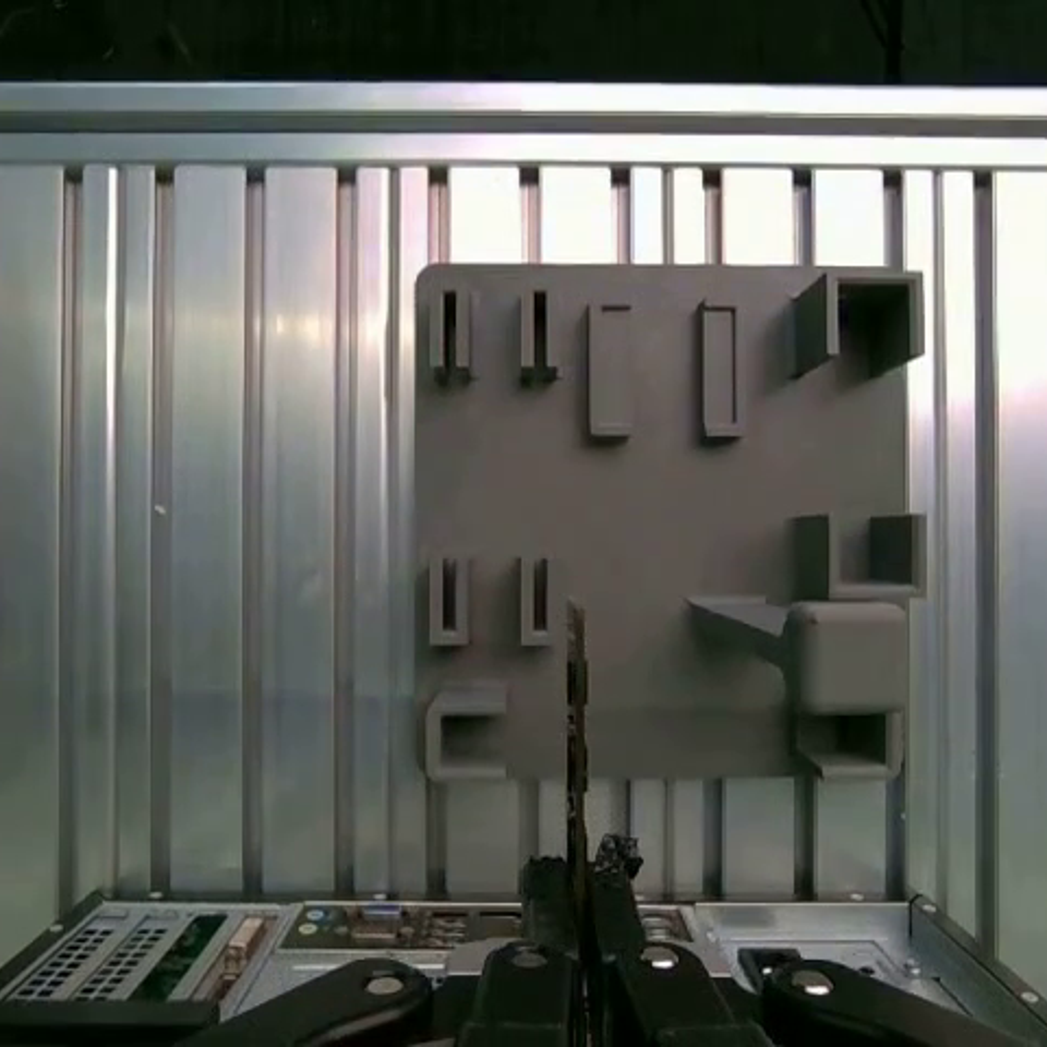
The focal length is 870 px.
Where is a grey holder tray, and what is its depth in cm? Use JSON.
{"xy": [655, 446], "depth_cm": 36.4}
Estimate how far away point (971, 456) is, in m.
0.372
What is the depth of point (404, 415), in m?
0.370
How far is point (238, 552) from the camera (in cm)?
36.9
